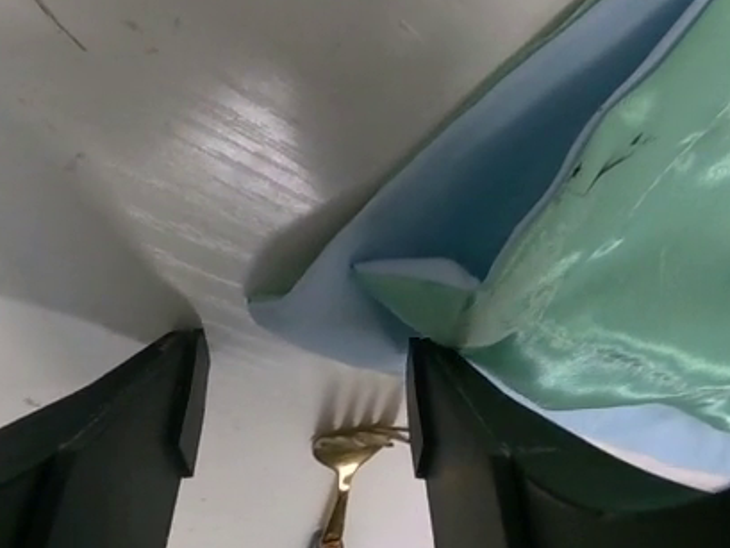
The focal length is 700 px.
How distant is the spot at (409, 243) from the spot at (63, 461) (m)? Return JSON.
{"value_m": 0.075}
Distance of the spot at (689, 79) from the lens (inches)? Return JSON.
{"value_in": 4.5}
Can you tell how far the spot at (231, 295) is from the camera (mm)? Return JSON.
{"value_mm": 139}
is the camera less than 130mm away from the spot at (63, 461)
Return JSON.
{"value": true}
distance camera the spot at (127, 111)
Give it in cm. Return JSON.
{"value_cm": 10.1}
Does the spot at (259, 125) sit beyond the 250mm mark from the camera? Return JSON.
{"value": false}
